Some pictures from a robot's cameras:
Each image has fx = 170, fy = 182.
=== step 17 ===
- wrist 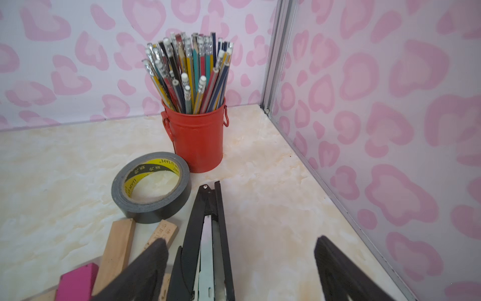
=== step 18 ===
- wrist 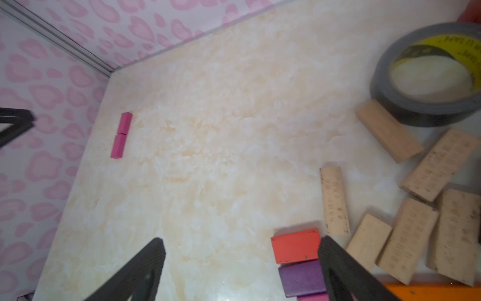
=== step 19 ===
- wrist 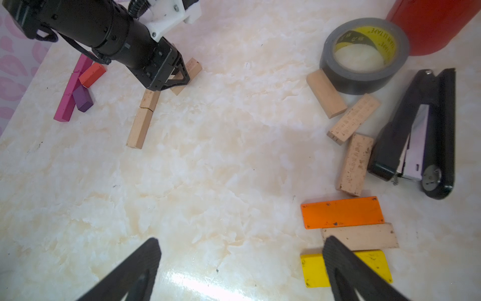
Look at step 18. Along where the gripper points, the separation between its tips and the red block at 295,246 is seventy-seven millimetres.
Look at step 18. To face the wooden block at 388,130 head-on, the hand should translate one hundred seventy-nine millimetres right and eighteen millimetres up.
